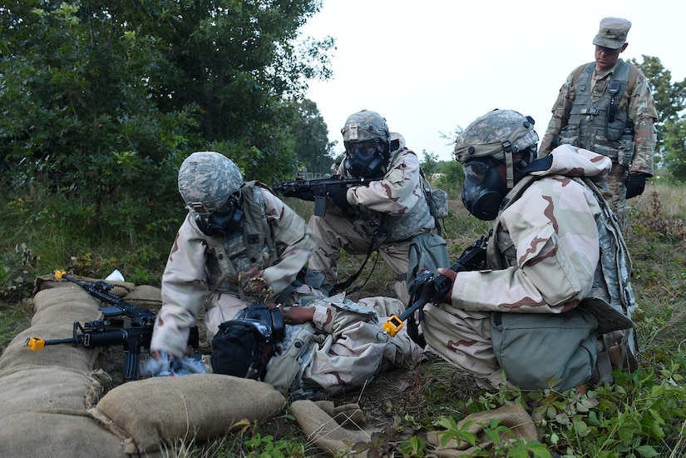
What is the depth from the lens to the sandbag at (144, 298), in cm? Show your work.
Opposite edges: (122, 297), (160, 307)
True size across the line of sight: about 31.2 cm
Size in the image = sqrt((160 - 122)^2 + (307 - 297)^2) = 39 px
Focal length: about 550 px
Depth = focal length * true size / size in the image = 550 * 31.2 / 39 = 440.0 cm
